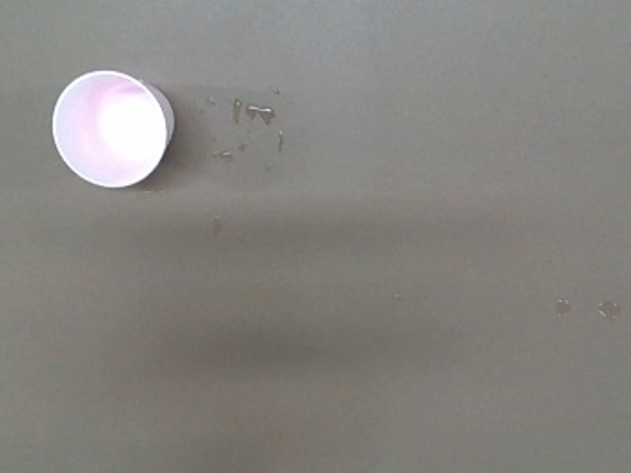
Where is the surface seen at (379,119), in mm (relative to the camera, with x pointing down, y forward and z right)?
(-91, 557, 50)

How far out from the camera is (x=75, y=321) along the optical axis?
0.60 metres

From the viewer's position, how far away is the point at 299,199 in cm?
57.2

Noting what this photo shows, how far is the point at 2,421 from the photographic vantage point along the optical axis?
24.30 inches

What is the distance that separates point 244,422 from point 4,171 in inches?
11.44

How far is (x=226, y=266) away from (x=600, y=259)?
0.31 metres

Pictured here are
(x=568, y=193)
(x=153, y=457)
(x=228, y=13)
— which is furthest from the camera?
(x=153, y=457)

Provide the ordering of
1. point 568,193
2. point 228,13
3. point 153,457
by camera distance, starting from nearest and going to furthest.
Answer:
point 228,13, point 568,193, point 153,457

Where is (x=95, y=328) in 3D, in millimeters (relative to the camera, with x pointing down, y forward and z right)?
(79, 597, -187)

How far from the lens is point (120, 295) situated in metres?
0.59

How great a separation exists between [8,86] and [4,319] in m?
0.19

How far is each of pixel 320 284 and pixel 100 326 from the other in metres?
0.19

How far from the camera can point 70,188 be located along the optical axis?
569 mm

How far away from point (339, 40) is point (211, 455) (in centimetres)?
37.3

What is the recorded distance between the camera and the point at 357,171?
1.860 feet

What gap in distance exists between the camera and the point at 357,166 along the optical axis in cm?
56.6

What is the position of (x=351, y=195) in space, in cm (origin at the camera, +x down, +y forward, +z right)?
(-3.2, 57.1, 2.9)

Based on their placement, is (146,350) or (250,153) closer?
(250,153)

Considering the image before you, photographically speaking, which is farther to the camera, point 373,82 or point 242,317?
point 242,317

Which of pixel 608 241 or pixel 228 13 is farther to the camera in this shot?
pixel 608 241

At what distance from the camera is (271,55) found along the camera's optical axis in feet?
1.79

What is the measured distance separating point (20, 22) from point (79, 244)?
17.4cm

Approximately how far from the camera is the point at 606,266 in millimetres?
588
